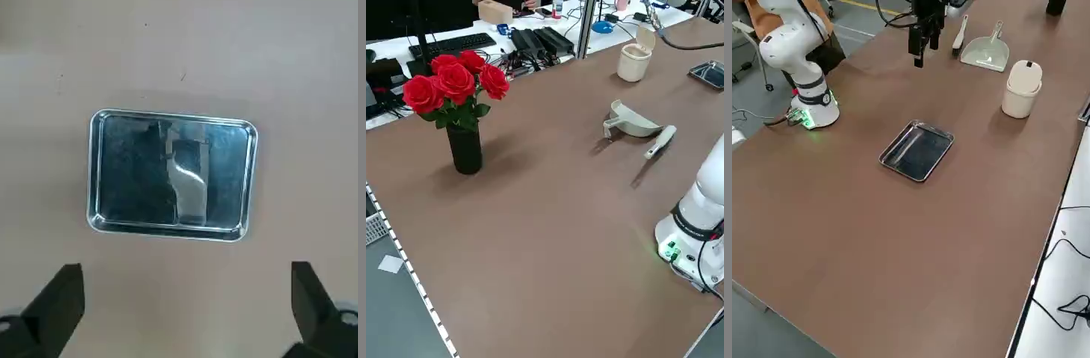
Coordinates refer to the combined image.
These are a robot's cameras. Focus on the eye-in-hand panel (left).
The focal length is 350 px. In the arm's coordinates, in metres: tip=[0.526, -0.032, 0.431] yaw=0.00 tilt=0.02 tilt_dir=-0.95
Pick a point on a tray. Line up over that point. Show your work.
Tray: at (172, 176)
Spot straight below the gripper: (202, 141)
Gap right in the picture ~ -0.051 m
Gap up in the picture ~ -0.057 m
Picture right, in the arm's axes = (cos(yaw), sin(yaw)) = (cos(0.00), sin(0.00)) = (1.000, 0.000)
Picture up, in the arm's axes = (-sin(yaw), cos(yaw)) = (0.000, 1.000)
Move = gap right * picture right + gap up * picture up = -0.051 * (1.000, 0.000) + (-0.057) * (0.000, 1.000) = (-0.051, -0.057) m
New position = tip + move = (0.526, -0.032) + (-0.051, -0.057) = (0.475, -0.089) m
Length of the move = sqrt((-0.051)**2 + (-0.057)**2) = 0.076 m
Lined up before moving (within 0.02 m)? 0.076 >= 0.02, so no
